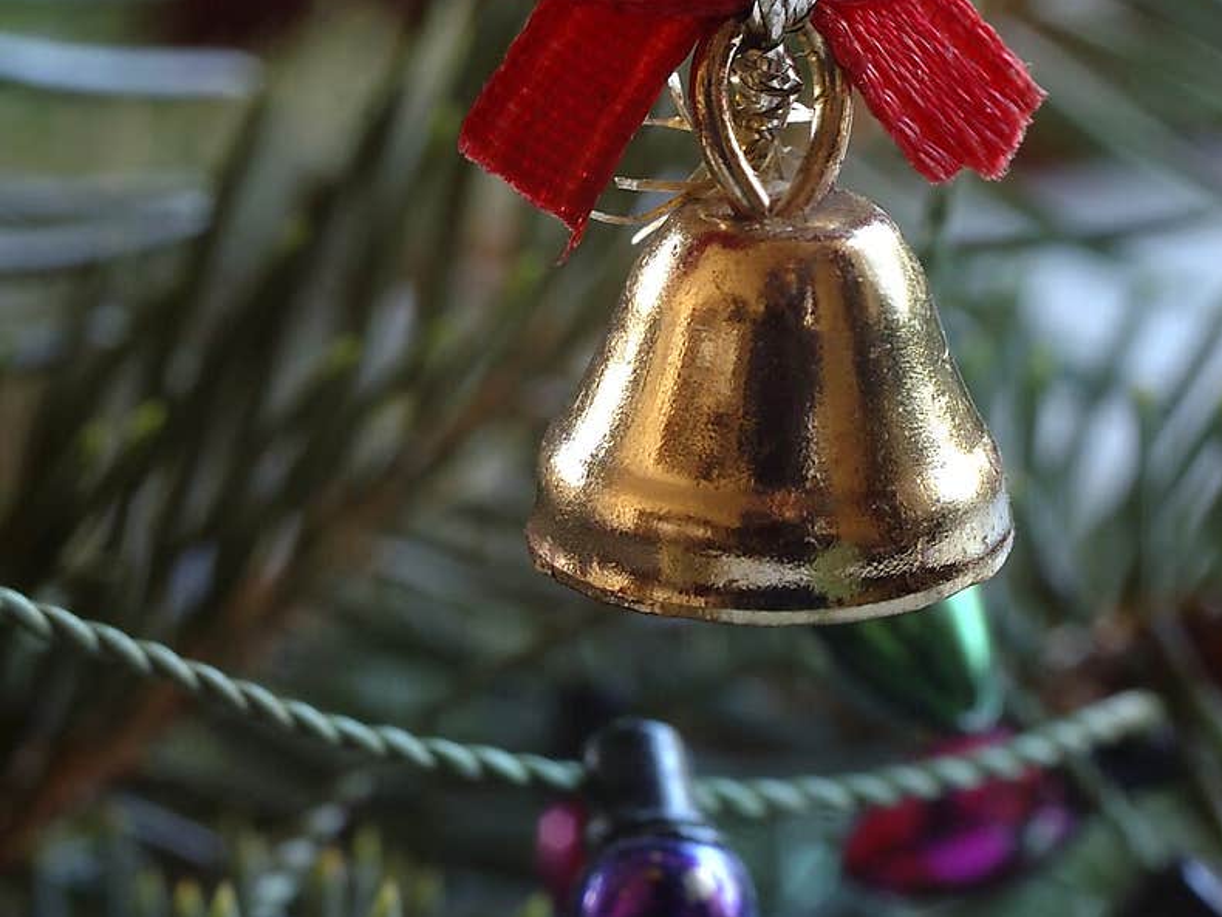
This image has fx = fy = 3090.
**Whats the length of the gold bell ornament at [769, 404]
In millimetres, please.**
My estimate is 31mm.

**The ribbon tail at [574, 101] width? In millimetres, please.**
Looks like 8mm.

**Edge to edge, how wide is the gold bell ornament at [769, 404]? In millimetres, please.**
Probably around 21mm.

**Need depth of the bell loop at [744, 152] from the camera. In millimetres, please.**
Somewhere near 169mm.

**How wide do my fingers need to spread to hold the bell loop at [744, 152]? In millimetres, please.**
I'd put it at 9mm.

